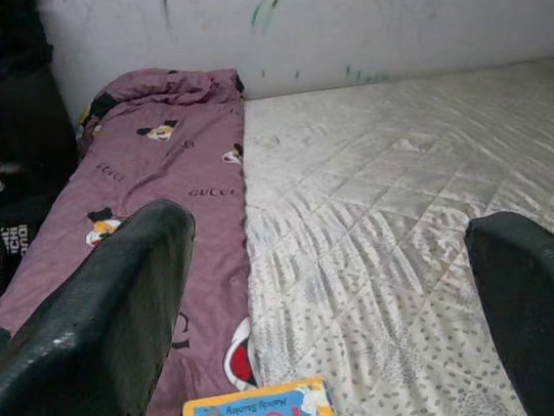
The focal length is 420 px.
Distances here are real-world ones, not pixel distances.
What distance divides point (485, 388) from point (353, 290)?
21.5cm

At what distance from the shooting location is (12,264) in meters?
1.11

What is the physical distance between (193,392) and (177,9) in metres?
1.19

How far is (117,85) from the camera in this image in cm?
134.0

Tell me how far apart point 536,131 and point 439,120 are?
23.9 centimetres

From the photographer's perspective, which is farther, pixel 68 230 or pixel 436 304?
pixel 68 230

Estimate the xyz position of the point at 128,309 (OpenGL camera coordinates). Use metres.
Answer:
(-0.023, -0.016, -0.066)

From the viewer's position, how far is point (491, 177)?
2.779 feet

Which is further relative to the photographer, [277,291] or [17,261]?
[17,261]

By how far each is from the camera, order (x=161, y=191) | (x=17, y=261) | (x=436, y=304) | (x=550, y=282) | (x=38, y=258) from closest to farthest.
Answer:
1. (x=550, y=282)
2. (x=436, y=304)
3. (x=38, y=258)
4. (x=161, y=191)
5. (x=17, y=261)

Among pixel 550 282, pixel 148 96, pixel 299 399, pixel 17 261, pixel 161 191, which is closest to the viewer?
pixel 550 282

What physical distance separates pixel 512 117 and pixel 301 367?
95.3cm

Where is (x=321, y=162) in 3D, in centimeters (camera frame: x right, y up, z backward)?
(10.5, 10.9, -99.2)

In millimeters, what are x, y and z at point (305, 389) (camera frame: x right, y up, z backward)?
(33, -207, -475)

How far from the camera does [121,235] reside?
79 millimetres

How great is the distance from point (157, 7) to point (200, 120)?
399 mm

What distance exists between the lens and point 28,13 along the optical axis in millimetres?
1042

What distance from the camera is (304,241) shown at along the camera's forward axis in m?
0.74

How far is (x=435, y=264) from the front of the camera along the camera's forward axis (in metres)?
0.65

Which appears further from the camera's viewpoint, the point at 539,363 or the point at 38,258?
the point at 38,258

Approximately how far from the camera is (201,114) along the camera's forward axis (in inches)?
49.70

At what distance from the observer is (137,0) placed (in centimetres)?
128.3

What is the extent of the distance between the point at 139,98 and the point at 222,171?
0.56 meters
